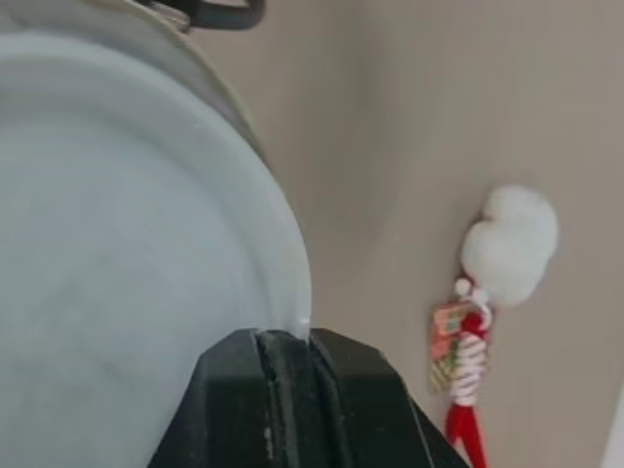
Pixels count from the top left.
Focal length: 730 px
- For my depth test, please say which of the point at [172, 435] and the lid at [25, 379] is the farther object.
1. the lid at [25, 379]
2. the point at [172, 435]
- 1
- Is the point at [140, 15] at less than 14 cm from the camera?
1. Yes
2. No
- 1
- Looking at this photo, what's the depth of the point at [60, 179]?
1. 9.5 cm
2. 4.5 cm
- 1
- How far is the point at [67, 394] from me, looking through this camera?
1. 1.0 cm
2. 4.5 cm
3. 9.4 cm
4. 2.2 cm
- 3
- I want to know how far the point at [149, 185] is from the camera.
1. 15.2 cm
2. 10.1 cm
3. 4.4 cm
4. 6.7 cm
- 2
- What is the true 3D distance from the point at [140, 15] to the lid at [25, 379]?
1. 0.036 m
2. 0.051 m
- 2
